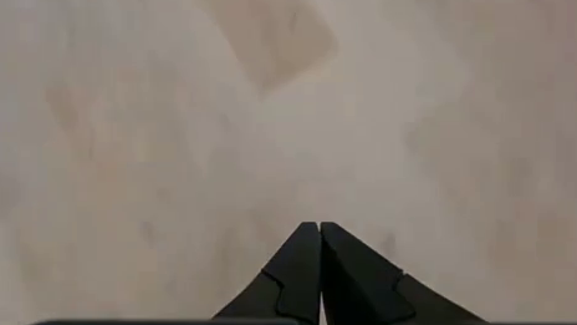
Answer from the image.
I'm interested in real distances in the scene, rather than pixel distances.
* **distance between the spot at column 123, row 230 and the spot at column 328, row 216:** 10 centimetres.
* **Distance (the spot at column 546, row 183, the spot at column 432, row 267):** 7 centimetres.
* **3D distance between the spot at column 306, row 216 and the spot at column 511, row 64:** 13 centimetres.
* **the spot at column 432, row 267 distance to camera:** 18 centimetres.
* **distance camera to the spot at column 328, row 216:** 19 centimetres.
